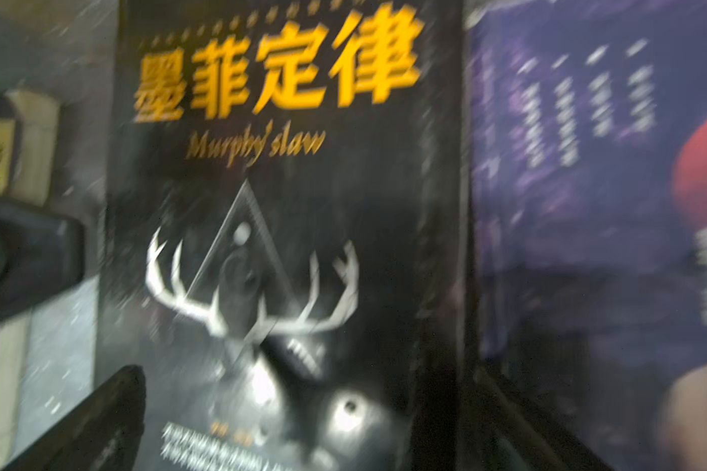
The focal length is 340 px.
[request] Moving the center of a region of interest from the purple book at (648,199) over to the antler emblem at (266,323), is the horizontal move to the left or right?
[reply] Left
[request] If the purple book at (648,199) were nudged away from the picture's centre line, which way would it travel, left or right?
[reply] Right
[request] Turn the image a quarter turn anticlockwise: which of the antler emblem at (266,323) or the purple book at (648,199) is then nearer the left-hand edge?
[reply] The purple book
